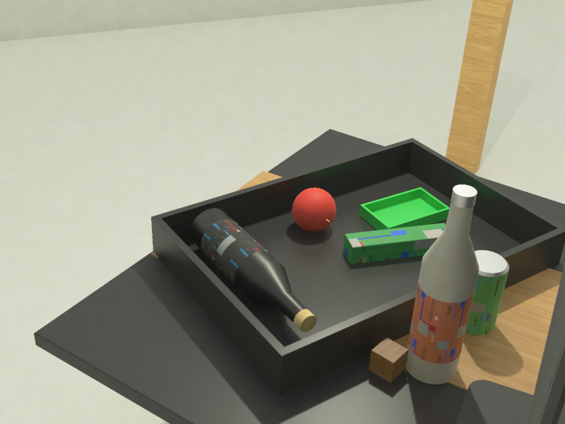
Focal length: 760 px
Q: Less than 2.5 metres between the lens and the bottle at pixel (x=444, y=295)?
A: yes
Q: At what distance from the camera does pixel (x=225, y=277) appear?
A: 1.28 metres
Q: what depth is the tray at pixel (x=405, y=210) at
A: 1.48 metres
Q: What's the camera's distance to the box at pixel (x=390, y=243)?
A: 1.32 metres
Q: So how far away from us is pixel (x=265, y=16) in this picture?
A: 4.44 metres
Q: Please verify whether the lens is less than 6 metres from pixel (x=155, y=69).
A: yes
